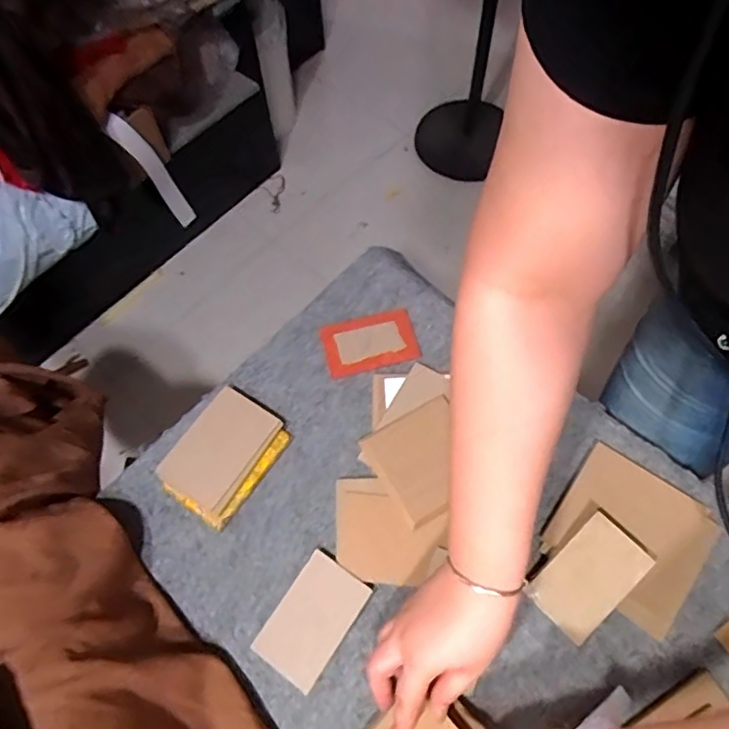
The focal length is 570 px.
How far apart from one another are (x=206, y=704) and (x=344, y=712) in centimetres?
12.6

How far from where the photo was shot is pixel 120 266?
4.775 feet

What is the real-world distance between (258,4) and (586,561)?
173.6 cm

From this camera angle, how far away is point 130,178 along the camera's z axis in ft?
4.243

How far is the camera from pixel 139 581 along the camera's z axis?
56.4 centimetres

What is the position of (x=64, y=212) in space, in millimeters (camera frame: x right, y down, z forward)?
(-637, -322, 1214)

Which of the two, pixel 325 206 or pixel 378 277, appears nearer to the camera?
pixel 378 277

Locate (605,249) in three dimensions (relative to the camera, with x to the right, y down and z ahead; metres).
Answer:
(0.142, -0.068, 0.338)

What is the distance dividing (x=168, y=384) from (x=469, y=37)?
1.571m

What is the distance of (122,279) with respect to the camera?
1496 millimetres

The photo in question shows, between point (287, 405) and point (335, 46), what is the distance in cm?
195.7

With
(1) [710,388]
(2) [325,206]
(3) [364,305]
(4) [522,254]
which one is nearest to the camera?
(4) [522,254]

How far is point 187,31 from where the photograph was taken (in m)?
1.338

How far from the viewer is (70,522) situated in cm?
54.0

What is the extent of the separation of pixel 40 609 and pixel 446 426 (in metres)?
0.409

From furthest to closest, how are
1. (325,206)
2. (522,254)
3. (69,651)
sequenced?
(325,206), (69,651), (522,254)

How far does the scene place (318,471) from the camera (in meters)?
0.631

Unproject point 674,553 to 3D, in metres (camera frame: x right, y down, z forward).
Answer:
(0.308, 0.188, 0.568)

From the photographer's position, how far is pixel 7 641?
1.450ft

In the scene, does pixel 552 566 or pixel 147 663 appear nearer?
pixel 147 663

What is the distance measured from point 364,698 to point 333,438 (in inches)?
10.11

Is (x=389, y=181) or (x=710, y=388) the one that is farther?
(x=389, y=181)

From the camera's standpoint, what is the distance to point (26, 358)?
4.451ft
